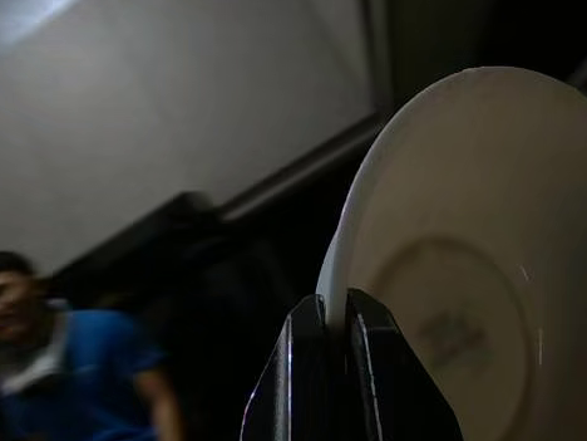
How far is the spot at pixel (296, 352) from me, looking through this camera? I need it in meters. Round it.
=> 0.08 m
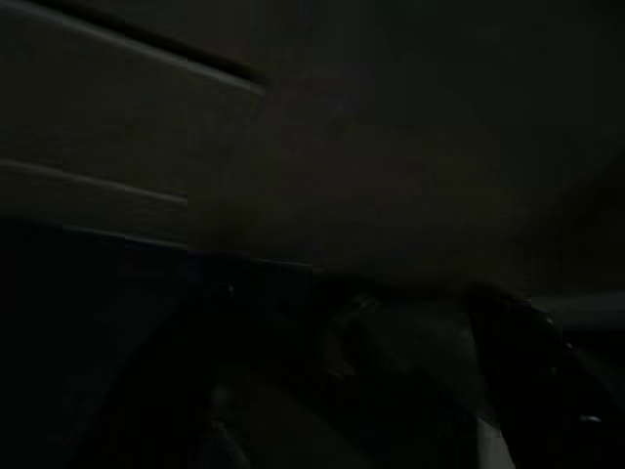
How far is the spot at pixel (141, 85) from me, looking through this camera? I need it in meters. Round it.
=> 0.27 m
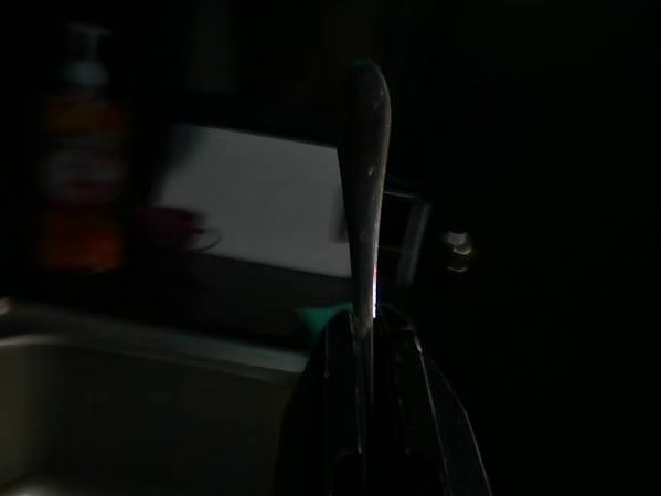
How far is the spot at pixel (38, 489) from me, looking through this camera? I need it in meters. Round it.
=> 0.42 m
